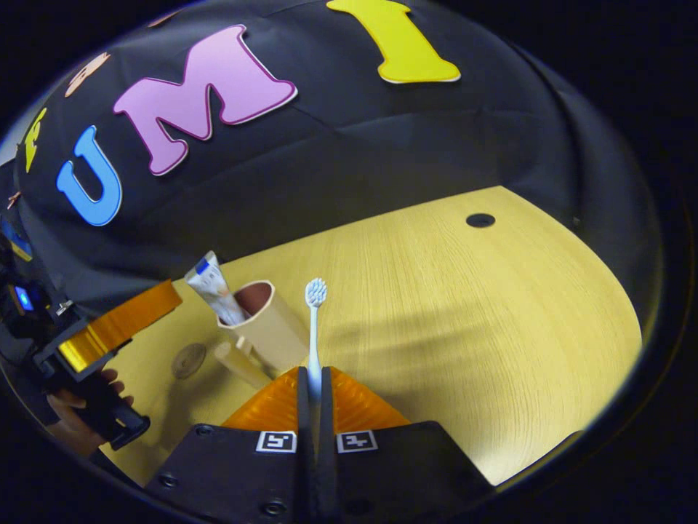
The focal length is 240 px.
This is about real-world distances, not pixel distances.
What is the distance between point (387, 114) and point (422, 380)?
0.435 metres

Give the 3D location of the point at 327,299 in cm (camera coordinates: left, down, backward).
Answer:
(2.9, 6.0, -32.6)

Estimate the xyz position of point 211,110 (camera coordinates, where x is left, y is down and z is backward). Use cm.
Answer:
(22.9, -32.0, -28.3)

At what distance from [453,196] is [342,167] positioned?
0.240 meters

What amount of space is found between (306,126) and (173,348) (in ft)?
1.763

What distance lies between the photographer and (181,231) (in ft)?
1.579

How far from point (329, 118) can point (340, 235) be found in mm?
262

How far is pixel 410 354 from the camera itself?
20.9 centimetres

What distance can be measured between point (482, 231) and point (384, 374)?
27.3 cm

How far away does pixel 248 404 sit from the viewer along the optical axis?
85mm

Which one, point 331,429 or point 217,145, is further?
point 217,145

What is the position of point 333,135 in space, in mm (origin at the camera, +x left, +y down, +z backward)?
(18, -252, -359)

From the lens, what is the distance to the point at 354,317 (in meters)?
0.278

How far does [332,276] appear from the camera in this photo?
0.368m

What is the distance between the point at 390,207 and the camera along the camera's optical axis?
480 millimetres

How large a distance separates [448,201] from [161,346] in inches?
27.44

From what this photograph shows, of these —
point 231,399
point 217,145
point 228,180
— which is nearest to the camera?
point 231,399

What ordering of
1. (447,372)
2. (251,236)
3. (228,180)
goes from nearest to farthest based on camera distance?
(447,372) < (228,180) < (251,236)

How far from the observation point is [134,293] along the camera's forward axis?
0.598 m

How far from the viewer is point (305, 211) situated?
0.478 m

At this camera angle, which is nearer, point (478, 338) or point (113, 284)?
point (478, 338)

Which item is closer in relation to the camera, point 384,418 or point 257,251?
point 384,418

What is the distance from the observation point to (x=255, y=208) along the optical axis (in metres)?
0.461
